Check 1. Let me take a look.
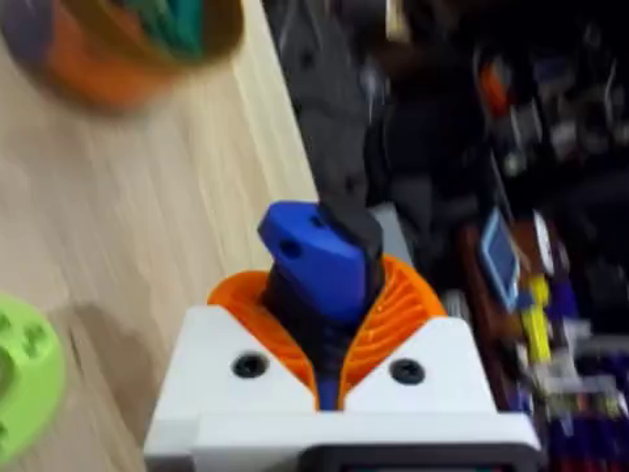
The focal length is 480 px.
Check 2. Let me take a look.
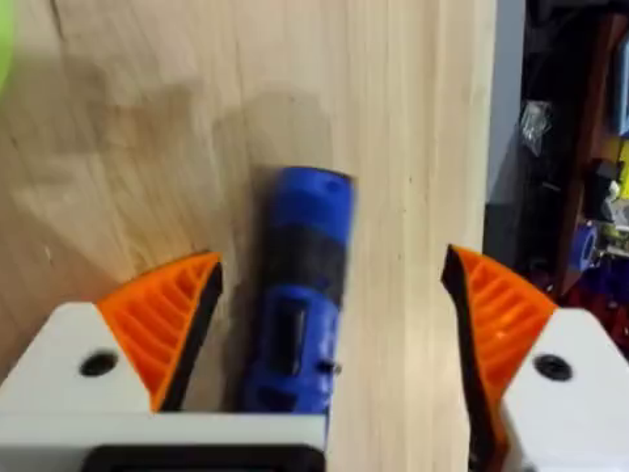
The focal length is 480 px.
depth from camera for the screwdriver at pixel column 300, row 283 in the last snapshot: 0.215 meters
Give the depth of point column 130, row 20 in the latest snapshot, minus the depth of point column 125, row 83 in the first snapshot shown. -0.165 meters
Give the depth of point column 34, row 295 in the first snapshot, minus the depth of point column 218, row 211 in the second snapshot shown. 0.079 meters
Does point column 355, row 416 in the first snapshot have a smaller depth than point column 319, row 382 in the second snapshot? Yes
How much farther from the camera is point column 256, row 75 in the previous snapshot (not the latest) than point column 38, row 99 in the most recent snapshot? 0.368 meters
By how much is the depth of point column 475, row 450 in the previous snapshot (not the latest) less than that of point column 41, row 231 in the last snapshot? 0.052 meters
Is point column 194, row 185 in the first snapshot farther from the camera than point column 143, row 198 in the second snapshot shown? Yes
